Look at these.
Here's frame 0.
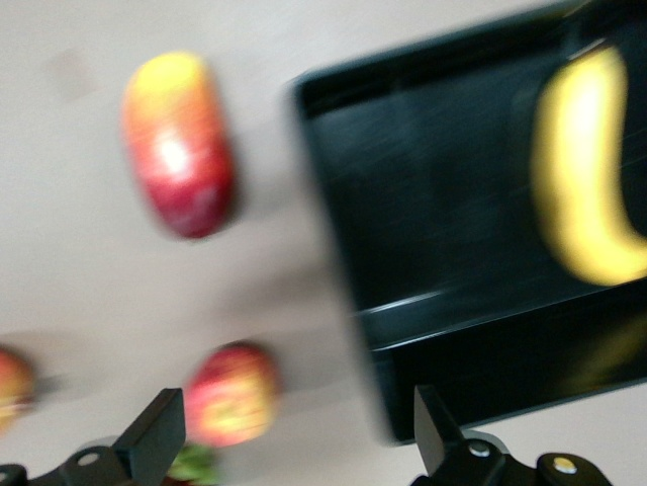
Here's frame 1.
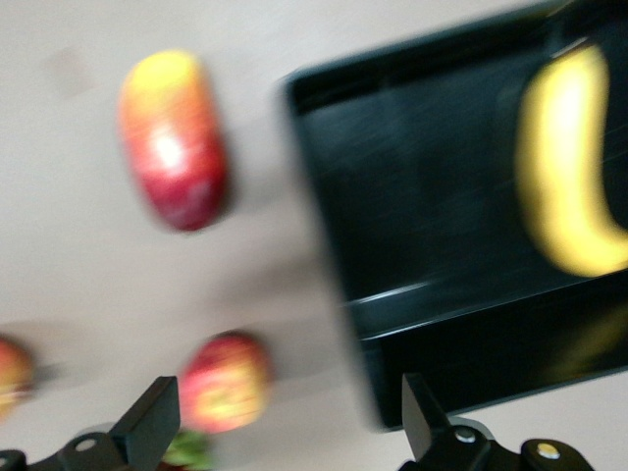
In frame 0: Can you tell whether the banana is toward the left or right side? right
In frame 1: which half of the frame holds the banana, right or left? right
